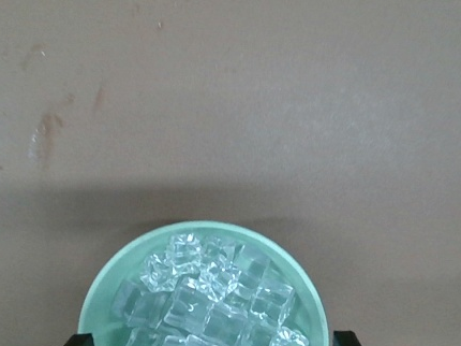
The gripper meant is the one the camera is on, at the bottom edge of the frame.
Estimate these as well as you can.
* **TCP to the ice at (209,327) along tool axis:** 9 cm
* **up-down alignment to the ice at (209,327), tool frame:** 3 cm down
